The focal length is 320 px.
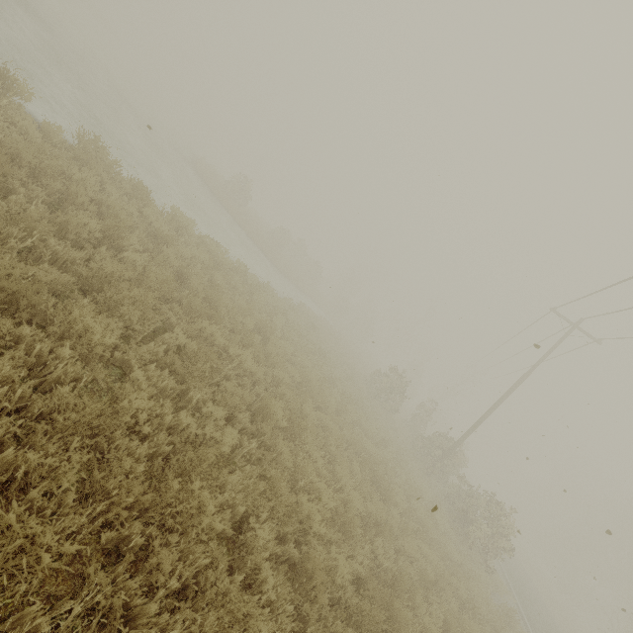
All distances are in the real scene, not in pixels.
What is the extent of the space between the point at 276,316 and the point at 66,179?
27.0 feet

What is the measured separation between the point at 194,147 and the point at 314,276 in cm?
2107

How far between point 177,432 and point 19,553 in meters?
2.08

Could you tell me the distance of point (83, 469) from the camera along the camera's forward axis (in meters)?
3.01

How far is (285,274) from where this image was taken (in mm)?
28812

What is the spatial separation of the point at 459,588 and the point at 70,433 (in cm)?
1082

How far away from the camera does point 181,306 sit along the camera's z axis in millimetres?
7051

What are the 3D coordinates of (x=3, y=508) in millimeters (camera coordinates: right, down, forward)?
(-2326, 1429, 2352)

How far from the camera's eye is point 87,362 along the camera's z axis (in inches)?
164

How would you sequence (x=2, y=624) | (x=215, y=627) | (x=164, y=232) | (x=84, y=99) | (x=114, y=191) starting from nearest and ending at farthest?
(x=2, y=624)
(x=215, y=627)
(x=114, y=191)
(x=164, y=232)
(x=84, y=99)

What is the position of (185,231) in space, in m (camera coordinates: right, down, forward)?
(-4.42, -2.85, 10.68)

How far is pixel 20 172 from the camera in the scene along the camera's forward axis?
5246 mm

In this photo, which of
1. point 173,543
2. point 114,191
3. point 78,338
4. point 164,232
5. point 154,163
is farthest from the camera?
point 154,163

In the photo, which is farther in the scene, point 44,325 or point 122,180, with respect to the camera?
point 122,180

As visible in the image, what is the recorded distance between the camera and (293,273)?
29.7 meters

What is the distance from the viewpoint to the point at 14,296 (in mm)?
3537

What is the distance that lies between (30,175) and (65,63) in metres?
13.3

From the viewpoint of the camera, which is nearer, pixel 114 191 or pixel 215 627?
pixel 215 627

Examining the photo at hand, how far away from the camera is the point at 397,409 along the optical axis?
833 inches

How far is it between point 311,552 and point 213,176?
2755 cm

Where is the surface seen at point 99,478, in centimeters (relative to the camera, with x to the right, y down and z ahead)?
(-199, 148, 290)

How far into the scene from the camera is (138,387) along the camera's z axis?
4309 mm

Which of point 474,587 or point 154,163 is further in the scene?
point 154,163
